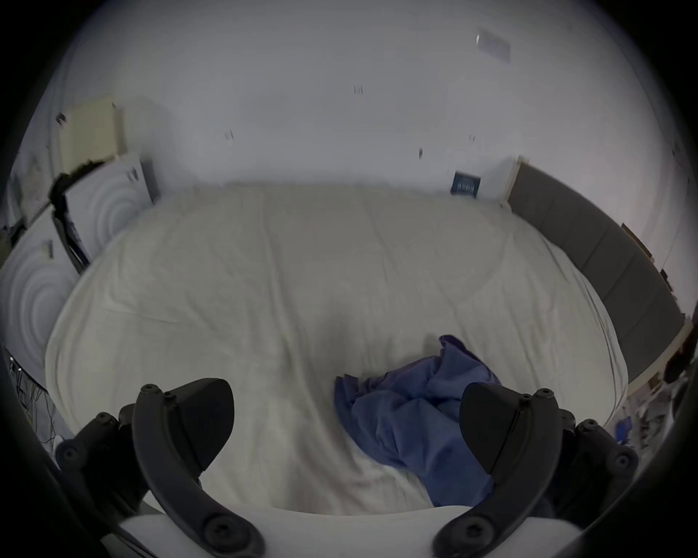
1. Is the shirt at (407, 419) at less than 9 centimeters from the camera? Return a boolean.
False
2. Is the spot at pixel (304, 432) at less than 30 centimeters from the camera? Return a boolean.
True
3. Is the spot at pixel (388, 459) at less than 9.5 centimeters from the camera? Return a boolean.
False
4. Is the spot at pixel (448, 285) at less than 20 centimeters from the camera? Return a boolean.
False
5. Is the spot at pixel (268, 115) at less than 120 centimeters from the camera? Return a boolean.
True
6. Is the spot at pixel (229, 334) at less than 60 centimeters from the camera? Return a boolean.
True
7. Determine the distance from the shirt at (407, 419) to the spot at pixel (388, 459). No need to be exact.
6 centimeters
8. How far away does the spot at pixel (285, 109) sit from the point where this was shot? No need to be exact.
72 centimeters
